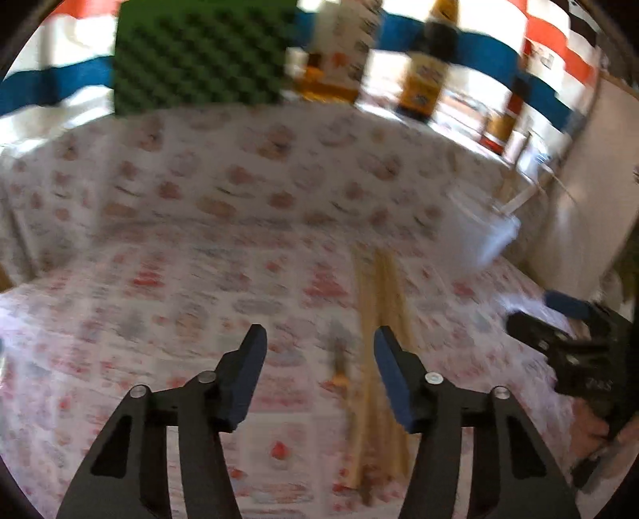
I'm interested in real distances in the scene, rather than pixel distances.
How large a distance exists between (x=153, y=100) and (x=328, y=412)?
29.4cm

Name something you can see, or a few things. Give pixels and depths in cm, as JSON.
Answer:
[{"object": "small fork", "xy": [340, 359], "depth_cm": 18.0}]

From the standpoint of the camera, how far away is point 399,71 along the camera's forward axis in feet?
0.784

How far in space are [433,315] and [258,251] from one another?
19.6cm

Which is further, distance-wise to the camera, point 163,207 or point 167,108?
point 163,207

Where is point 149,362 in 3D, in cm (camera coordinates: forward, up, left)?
(14.3, -7.2, 12.7)

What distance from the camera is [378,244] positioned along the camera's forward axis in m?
0.302

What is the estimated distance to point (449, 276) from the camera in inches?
10.85

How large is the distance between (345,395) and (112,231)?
0.327m

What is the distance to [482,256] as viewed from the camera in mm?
241

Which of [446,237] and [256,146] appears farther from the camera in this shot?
[446,237]

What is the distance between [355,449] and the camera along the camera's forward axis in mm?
129

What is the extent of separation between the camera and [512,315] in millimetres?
127

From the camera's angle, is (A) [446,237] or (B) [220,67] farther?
(A) [446,237]

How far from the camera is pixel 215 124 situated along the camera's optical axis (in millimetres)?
192

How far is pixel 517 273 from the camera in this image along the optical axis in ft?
1.126

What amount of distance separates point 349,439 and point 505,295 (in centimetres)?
29.8

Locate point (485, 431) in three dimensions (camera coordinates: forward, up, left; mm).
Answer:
(52, -54, -55)
